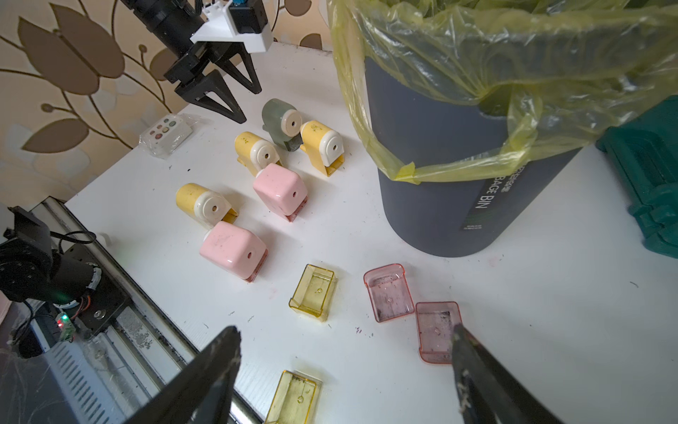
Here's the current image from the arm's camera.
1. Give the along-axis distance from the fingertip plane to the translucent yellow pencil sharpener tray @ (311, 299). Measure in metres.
0.188 metres
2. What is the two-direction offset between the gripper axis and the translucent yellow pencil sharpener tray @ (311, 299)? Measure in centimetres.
Left by 4.9 centimetres, down by 17.4 centimetres
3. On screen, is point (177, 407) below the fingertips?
Yes
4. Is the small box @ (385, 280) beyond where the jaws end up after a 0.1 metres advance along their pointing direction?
Yes
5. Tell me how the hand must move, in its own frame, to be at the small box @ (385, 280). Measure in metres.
Right by 0.055 metres, down by 0.150 metres, forward by 0.198 metres
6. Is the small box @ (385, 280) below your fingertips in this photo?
No
